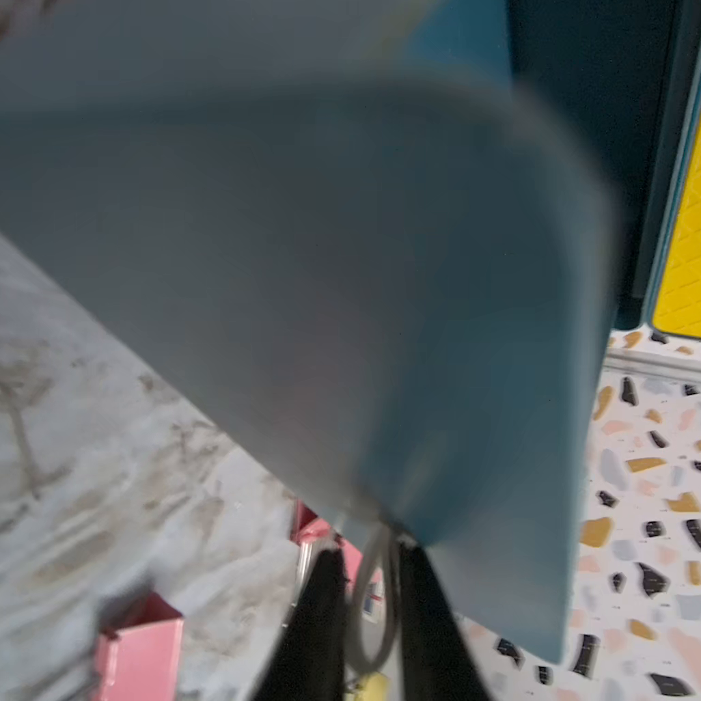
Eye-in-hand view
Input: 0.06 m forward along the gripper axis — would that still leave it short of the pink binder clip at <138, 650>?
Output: nope
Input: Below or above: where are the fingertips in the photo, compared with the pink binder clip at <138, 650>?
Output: above
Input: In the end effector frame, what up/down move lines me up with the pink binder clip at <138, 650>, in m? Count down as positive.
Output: 0.080
